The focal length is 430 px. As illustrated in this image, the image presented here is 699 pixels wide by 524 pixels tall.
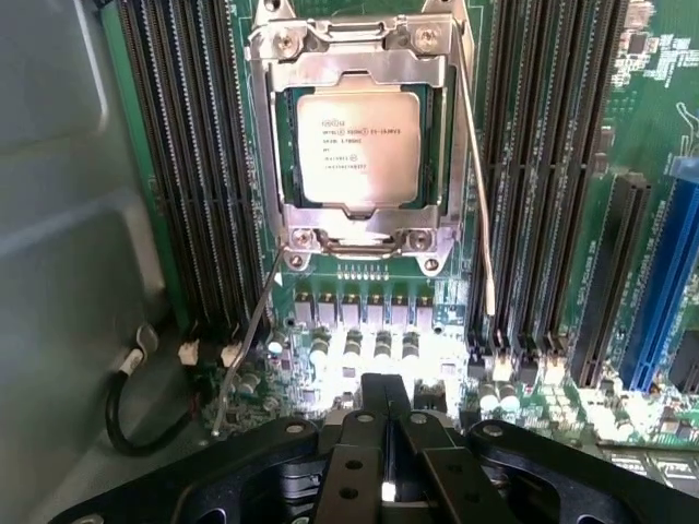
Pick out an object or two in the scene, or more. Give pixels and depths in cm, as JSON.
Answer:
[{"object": "green motherboard", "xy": [644, 64], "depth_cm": 13.6}, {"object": "cpu", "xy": [359, 146], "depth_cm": 15.1}]

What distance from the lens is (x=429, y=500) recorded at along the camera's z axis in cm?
8.1

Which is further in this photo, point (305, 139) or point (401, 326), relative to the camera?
point (401, 326)

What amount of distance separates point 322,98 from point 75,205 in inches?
3.64

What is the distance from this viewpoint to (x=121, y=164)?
168 mm

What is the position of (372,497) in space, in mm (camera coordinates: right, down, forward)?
(4, 40, 74)

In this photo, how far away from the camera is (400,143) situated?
0.490 ft

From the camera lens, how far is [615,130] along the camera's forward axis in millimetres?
146

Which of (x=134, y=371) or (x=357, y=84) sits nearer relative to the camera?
(x=357, y=84)

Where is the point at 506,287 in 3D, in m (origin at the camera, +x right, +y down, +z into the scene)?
(0.064, 0.008, 0.173)

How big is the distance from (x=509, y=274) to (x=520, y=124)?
57 millimetres

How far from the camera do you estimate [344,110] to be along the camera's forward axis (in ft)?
0.482

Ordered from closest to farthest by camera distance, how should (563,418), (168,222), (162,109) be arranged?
1. (162,109)
2. (168,222)
3. (563,418)

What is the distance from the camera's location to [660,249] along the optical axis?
0.160 meters

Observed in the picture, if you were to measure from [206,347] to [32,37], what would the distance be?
128mm

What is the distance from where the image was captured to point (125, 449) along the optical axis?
0.170 m

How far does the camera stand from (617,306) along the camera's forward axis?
167mm

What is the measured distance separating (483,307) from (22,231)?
163mm
